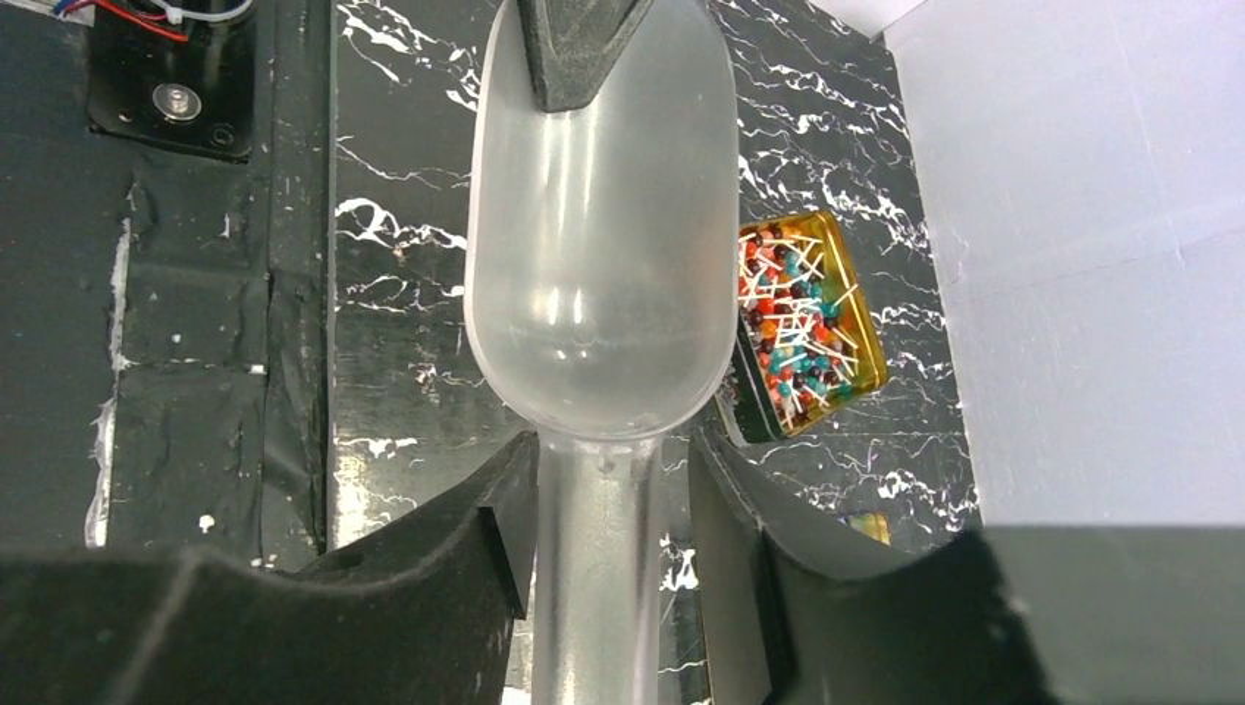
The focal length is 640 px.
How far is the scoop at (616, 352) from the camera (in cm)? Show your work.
Real size ≈ 5.3 cm
Endpoints: (472, 350), (730, 354)
Size in pixels = √((730 − 472)² + (354 − 350)²) = 258 px
Distance from the camera = focal length × real size ÷ size in pixels = 640 × 5.3 ÷ 258 = 13.1 cm
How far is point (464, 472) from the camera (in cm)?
37.9
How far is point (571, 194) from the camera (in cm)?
14.0
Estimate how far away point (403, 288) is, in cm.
38.0
